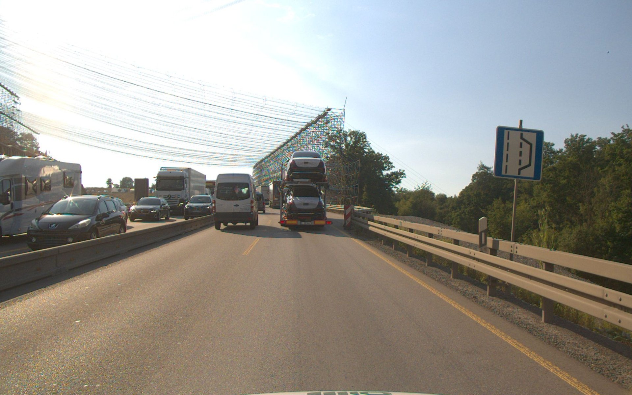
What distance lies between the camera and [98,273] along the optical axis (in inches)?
433

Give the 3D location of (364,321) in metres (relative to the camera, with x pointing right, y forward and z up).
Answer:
(0.55, 6.78, -1.54)

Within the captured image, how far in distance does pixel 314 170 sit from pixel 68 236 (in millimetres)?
12678

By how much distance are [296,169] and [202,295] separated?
664 inches

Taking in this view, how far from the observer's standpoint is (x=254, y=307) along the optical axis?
7508mm

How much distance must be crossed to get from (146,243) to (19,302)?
29.7ft

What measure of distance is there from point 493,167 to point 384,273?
11.1 ft

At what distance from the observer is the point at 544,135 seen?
8.46 meters

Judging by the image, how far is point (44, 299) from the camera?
319 inches

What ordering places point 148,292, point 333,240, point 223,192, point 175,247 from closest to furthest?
point 148,292 < point 175,247 < point 333,240 < point 223,192

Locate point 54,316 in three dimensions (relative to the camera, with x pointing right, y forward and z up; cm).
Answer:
(-349, 695, -153)

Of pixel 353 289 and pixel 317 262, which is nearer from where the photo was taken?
pixel 353 289

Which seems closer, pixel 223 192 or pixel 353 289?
pixel 353 289

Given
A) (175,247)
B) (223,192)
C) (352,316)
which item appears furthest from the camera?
(223,192)

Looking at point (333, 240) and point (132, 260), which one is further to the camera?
point (333, 240)

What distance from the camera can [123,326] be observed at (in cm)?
645

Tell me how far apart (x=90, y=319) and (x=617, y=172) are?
8376 cm

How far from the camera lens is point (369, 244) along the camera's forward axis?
729 inches

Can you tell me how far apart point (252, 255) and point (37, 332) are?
834 centimetres

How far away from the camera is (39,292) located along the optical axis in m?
8.70

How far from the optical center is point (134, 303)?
25.4 feet

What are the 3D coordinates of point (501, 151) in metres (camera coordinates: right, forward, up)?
(3.03, 8.93, 0.69)

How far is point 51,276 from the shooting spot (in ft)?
33.0
